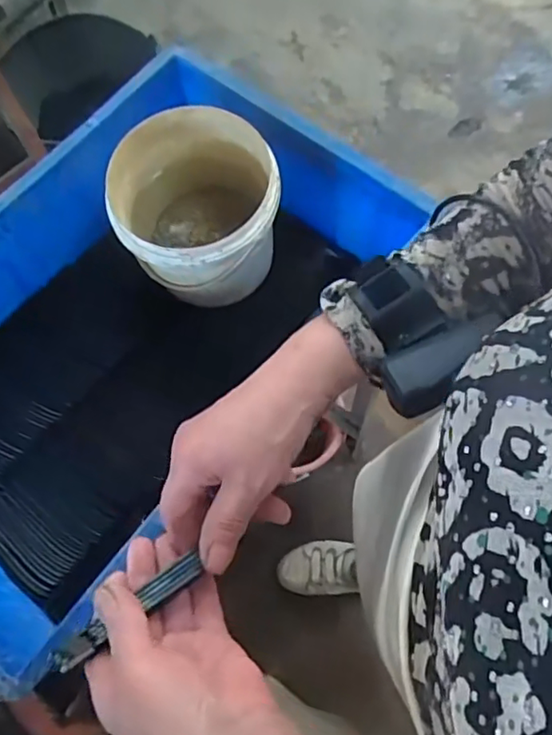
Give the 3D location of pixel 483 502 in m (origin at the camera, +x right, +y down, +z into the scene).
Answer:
(0.065, 0.042, 0.189)

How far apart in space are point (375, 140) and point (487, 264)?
142.7 centimetres

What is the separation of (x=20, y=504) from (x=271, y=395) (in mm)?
379

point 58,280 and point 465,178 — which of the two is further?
point 465,178

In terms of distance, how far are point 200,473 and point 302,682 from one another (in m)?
0.998

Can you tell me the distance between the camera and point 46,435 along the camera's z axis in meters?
0.621

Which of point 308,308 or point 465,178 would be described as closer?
point 308,308

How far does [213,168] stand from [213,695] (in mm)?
501

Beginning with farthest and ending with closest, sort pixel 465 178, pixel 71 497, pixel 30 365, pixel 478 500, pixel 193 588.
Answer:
pixel 465 178, pixel 30 365, pixel 71 497, pixel 193 588, pixel 478 500

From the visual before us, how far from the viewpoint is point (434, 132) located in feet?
5.320

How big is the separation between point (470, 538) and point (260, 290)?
0.495m

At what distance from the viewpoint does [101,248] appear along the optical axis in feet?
2.169

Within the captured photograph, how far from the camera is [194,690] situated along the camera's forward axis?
0.914 ft

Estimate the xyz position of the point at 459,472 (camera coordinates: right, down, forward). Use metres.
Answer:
(0.062, 0.036, 0.203)

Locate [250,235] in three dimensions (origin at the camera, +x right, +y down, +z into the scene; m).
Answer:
(-0.023, -0.119, 0.525)

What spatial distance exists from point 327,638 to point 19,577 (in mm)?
830

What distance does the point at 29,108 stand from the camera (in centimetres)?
157.3

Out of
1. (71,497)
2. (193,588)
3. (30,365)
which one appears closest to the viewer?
(193,588)

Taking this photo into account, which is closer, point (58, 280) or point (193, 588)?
point (193, 588)

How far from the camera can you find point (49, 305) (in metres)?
0.669

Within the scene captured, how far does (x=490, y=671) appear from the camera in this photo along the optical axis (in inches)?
6.80

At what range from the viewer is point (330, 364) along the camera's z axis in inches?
12.82

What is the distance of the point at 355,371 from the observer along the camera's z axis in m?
0.332
